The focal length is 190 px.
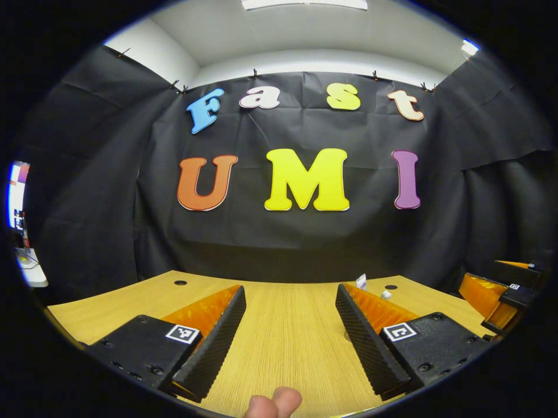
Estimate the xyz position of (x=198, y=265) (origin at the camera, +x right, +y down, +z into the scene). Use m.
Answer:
(-0.266, 0.206, 0.541)

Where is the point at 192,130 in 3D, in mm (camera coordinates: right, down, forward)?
(-329, -336, 589)

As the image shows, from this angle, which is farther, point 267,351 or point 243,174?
point 243,174

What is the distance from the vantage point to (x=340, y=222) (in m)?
0.486

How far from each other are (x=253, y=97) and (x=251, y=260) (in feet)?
2.114

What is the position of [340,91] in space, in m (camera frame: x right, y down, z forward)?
(0.221, -0.506, 0.538)

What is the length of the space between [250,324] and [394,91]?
916 millimetres

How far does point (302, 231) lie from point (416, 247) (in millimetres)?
378

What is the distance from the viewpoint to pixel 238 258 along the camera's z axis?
0.534m

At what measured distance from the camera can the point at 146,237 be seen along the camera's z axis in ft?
1.886

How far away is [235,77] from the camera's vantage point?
1.975 ft

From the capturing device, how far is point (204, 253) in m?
0.543

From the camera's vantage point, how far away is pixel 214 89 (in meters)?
0.599

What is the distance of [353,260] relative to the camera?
0.480 m

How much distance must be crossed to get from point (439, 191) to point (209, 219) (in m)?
0.744

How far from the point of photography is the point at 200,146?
580mm

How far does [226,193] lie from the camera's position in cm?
55.7

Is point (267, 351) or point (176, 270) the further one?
point (176, 270)

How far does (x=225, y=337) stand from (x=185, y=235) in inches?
21.27

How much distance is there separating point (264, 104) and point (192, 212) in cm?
49.3

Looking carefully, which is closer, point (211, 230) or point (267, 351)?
point (267, 351)
